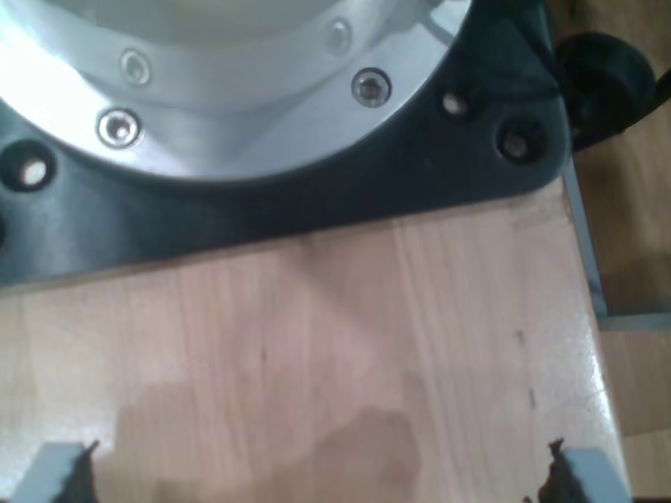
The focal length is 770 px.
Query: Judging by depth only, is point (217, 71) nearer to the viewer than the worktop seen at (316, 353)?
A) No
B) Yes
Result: B
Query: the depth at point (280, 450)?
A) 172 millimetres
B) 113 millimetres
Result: A
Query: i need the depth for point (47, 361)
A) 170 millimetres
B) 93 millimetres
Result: A
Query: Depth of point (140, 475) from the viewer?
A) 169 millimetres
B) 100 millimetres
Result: A
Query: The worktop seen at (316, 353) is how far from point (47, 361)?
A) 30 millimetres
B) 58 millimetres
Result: B
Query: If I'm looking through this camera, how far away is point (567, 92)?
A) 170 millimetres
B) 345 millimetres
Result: A
